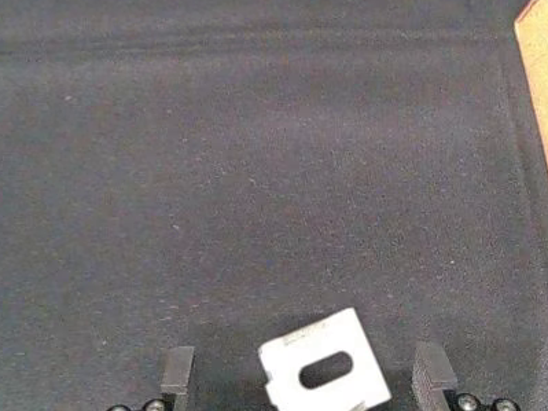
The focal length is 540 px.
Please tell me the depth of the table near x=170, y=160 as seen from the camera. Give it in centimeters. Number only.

22.5

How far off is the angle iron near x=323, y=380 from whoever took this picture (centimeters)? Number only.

20.4

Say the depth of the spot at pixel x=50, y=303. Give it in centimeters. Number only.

20.7

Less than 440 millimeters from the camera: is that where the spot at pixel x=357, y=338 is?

Yes

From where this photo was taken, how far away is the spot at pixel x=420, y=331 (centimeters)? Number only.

21.5

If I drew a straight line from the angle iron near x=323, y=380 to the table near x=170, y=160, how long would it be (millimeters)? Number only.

106

